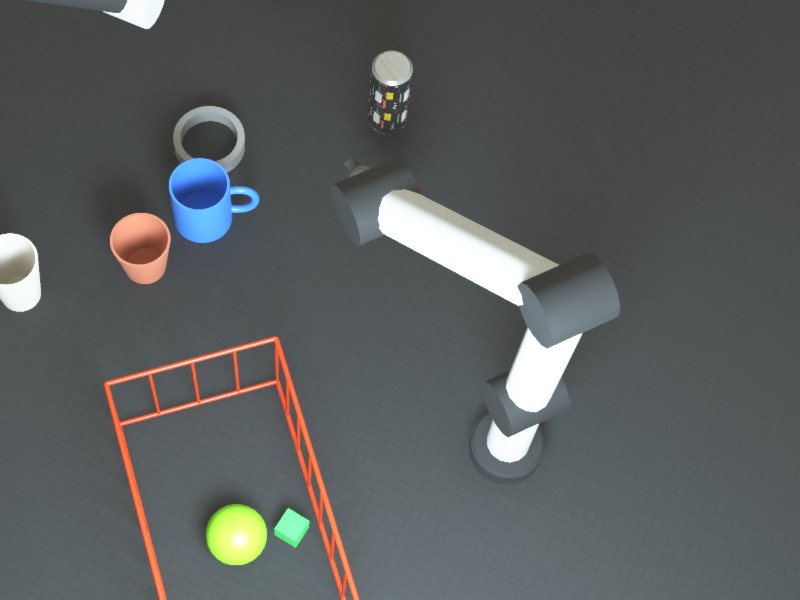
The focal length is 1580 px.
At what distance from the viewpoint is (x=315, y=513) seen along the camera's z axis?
1918 millimetres

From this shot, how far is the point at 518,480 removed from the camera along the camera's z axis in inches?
76.39

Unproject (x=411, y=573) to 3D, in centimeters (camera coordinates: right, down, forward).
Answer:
(1.4, 33.0, 190.1)

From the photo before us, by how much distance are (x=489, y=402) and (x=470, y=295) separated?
28.3cm

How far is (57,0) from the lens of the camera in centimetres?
176.9

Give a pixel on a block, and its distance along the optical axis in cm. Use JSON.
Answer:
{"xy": [291, 527], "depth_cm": 188.4}

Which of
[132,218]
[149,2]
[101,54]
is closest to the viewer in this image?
[149,2]

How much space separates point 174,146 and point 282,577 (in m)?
0.596

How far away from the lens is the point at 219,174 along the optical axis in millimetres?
2025

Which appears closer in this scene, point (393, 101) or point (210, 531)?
point (210, 531)

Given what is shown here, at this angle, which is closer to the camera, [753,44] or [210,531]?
[210,531]

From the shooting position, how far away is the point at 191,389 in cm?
197.9

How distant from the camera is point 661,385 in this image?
6.624ft

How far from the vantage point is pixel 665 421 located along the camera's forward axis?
2000 millimetres

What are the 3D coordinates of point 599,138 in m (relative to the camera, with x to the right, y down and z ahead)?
(0.273, -0.221, 2.161)

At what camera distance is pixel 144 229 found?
6.606ft

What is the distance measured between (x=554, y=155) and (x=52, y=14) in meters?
0.722

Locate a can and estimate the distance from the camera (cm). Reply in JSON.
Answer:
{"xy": [389, 92], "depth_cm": 203.9}

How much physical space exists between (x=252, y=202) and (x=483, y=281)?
0.558 meters
